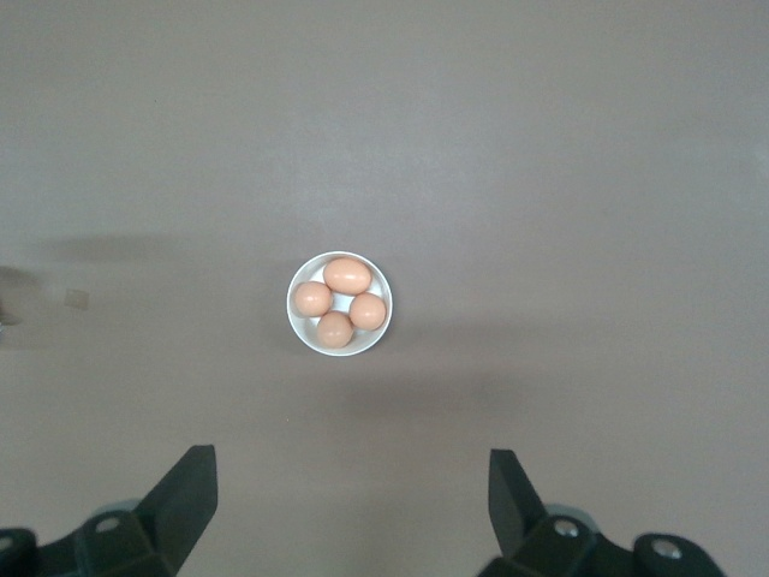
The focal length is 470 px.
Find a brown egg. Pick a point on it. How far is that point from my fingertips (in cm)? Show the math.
Where the fingertips would meet: at (356, 459), depth ≈ 16.4 cm
Brown egg: at (314, 297), depth ≈ 52.1 cm
Forward = object depth − fingertip depth = 52.1 − 16.4 = 35.7 cm
Right of the fingertips ≈ -7.1 cm
Down from the fingertips ≈ -5.2 cm
Distance = √(forward² + right² + down²) = √(35.7² + (-7.1)² + (-5.2)²) = 36.8 cm
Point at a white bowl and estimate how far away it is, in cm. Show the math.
Location: (310, 271)
Edges: (287, 304), (392, 304)
Span in pixels = 392 − 287 = 105 px
Physical span ≈ 12.0 cm
Distance = focal length × physical span / span in pixels = 470 × 12.0 / 105 = 53.7 cm
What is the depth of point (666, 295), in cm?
56.2
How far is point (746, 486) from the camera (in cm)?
58.4
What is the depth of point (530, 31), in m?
0.533
